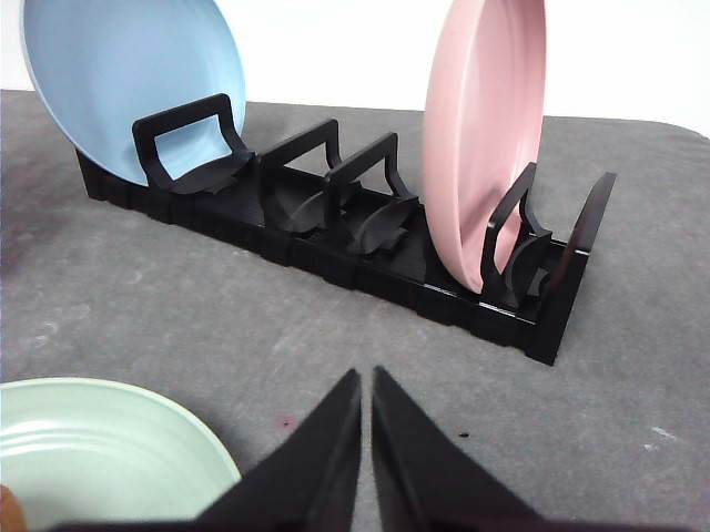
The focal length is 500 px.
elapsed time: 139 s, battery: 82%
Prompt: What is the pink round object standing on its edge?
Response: A plate

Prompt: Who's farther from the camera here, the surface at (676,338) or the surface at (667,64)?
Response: The surface at (667,64).

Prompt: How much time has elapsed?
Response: 139 s

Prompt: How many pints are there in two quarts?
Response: There are four pints in two quarts.

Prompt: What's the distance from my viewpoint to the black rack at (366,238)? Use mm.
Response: 365 mm.

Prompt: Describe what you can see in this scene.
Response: A black rack with several upright dividers stands on a dark grey surface, holding a light blue plate and a pink plate. A pale green dish is partly visible at the lower left, with something orange-brown in it. The dark tips of a gripper reach in from the bottom of the view.

